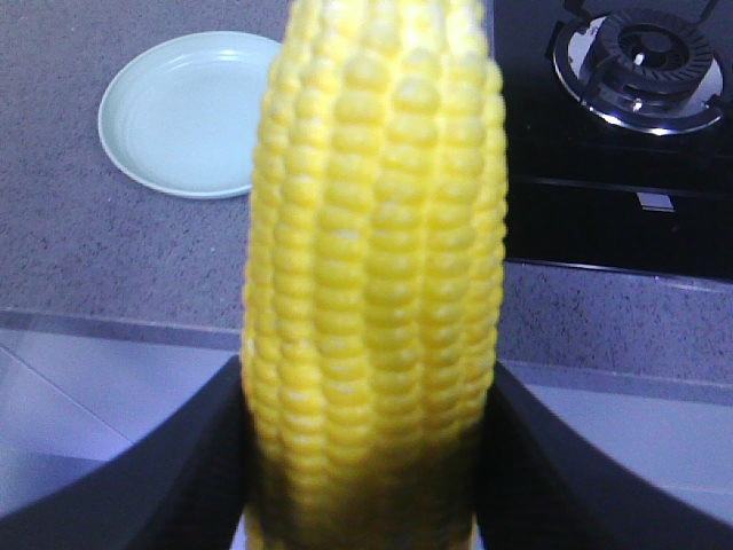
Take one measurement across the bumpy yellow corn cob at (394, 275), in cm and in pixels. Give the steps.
Physical size ≈ 4.5 cm
Opposite edges: (246, 271), (502, 278)
Apparent size = √((502 - 246)² + (278 - 271)²) = 256 px
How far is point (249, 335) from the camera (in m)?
0.099
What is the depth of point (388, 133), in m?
0.084
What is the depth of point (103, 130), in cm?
49.1
